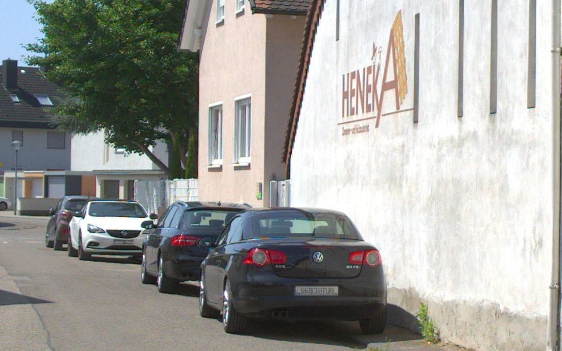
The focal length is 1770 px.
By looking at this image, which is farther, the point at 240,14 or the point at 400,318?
the point at 240,14

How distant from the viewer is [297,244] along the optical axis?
1895cm

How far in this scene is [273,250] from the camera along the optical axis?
62.5 ft

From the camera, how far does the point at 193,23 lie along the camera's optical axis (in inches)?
2009

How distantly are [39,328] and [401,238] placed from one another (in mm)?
4571

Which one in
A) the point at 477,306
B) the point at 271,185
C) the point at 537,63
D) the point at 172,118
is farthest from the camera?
the point at 172,118

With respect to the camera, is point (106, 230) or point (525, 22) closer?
point (525, 22)

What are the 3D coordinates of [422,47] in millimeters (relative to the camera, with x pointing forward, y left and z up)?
(20340, -1625, 1464)

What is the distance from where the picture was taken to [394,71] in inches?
862

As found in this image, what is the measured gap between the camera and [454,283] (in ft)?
60.8

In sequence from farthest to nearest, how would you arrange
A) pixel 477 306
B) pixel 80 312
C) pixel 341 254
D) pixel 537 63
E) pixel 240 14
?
pixel 240 14 → pixel 80 312 → pixel 341 254 → pixel 477 306 → pixel 537 63

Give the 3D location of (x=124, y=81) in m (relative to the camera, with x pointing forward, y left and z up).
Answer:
(50.29, 4.44, 2.66)

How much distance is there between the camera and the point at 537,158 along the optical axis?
15703 millimetres

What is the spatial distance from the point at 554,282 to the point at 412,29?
634 cm

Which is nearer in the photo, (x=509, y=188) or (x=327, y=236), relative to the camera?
(x=509, y=188)

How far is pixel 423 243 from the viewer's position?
2009 cm

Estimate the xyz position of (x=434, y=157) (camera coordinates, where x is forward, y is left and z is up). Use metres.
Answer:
(19.59, -1.70, 0.20)

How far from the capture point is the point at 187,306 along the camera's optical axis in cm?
2369

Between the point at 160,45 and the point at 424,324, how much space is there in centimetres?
3081

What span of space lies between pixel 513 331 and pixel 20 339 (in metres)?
5.08

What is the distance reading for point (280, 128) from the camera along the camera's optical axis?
34.1 metres

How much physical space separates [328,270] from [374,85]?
490cm

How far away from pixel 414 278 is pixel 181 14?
31.2 meters
